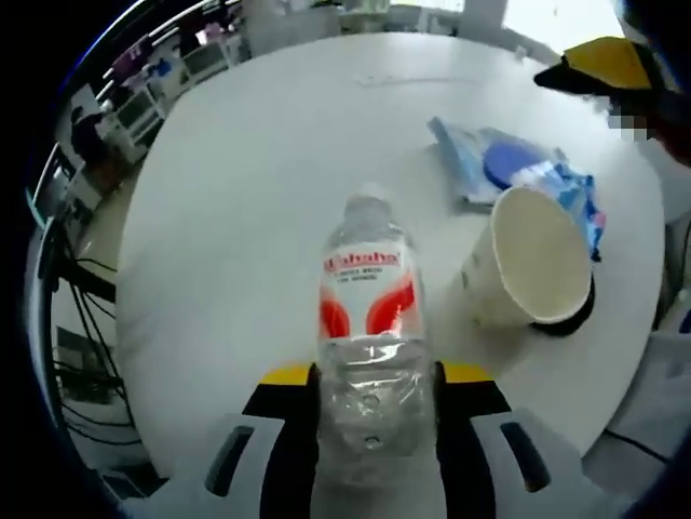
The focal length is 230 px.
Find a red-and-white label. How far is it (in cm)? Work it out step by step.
Pixel: (370, 285)
Edges: (368, 243), (371, 334)
Size in pixels = sqrt((371 - 368)^2 + (334 - 243)^2) = 91 px
True size: about 4.0 cm
Distance from the camera = focal length * true size / size in pixels = 230 * 4.0 / 91 = 10.1 cm
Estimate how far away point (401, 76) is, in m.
0.31
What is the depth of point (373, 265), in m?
0.10
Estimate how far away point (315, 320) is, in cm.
15.4
